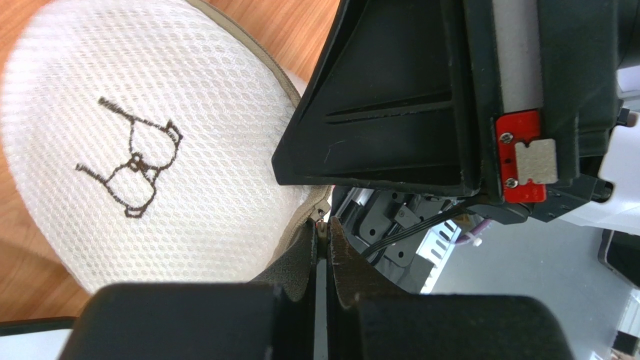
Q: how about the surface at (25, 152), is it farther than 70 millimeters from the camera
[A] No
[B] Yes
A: B
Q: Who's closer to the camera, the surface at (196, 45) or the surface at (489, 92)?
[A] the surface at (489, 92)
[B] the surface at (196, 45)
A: A
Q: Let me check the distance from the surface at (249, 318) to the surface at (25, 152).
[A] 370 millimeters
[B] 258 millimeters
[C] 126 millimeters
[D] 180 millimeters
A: D
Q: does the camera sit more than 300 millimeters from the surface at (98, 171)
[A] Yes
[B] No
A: B
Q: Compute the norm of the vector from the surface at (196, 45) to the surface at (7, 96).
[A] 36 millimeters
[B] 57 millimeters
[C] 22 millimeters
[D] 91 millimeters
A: D
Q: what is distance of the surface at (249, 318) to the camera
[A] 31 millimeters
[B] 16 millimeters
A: A
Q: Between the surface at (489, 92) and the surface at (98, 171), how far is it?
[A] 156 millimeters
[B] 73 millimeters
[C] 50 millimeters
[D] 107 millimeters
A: A
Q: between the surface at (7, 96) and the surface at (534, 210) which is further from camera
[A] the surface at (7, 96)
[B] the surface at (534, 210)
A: B
